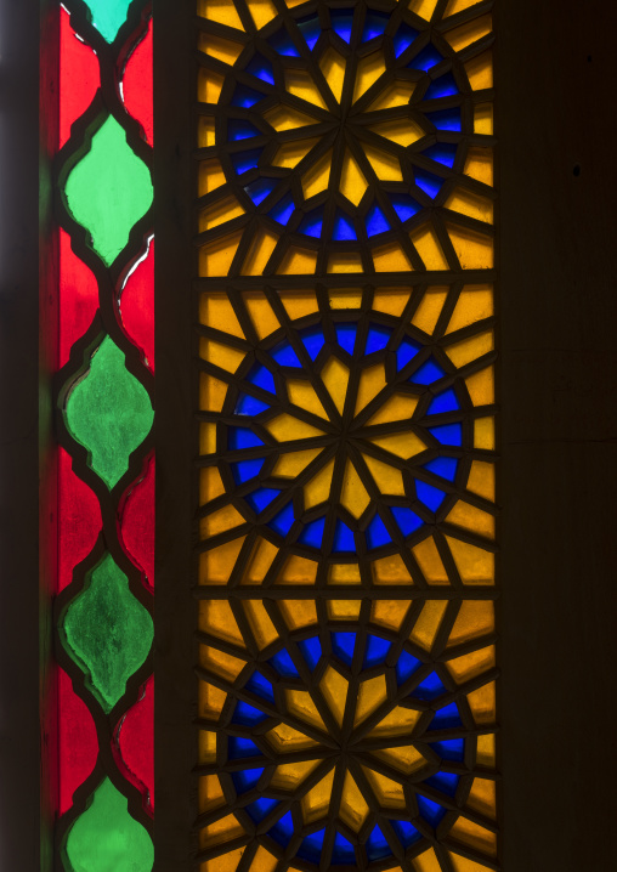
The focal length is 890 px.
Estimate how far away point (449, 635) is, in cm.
76.4
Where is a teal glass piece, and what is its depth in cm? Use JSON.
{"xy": [107, 632], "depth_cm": 80.0}
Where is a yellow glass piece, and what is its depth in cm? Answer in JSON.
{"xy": [401, 445], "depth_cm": 77.0}
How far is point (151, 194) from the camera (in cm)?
80.1
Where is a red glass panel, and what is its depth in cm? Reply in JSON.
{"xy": [73, 741], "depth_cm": 80.4}
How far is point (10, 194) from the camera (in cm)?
79.8
